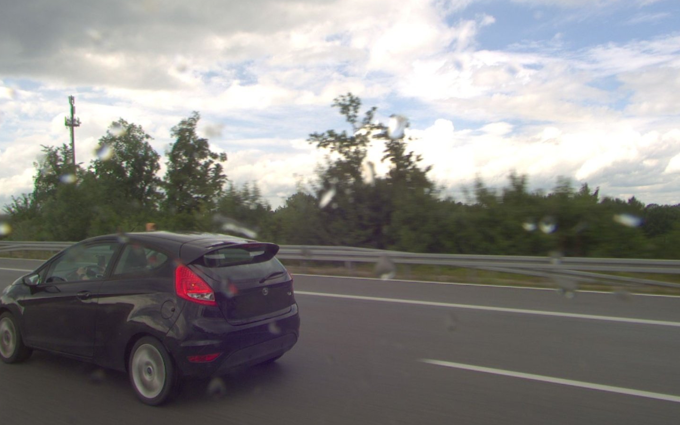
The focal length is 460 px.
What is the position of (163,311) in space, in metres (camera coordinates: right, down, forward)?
(-1.46, 0.78, 3.77)

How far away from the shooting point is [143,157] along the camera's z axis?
4238 cm

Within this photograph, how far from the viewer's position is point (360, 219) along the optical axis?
71.6 ft

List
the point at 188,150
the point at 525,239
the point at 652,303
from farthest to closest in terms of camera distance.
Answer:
1. the point at 188,150
2. the point at 525,239
3. the point at 652,303

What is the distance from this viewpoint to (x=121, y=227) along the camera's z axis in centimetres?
2981

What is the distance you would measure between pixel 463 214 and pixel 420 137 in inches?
429

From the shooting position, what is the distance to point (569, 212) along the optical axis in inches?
735

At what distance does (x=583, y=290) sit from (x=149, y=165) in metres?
49.1

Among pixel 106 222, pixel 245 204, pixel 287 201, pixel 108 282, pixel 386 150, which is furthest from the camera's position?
pixel 106 222

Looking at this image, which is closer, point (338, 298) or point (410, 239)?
point (338, 298)

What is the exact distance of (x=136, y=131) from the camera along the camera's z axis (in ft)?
171

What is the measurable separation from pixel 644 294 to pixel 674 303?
2.21 metres

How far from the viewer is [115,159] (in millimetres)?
42179

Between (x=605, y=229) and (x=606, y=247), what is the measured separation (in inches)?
41.7

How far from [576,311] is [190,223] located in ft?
80.6

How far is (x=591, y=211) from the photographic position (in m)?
18.0

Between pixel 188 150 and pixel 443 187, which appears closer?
pixel 443 187

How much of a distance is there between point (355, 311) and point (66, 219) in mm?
32371

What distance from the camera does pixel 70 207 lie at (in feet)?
109

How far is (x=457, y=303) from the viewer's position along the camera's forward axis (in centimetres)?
931

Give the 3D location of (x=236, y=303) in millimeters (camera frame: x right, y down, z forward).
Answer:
(-770, 646, 3382)

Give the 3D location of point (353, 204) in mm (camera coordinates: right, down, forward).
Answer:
(654, -363, 22610)
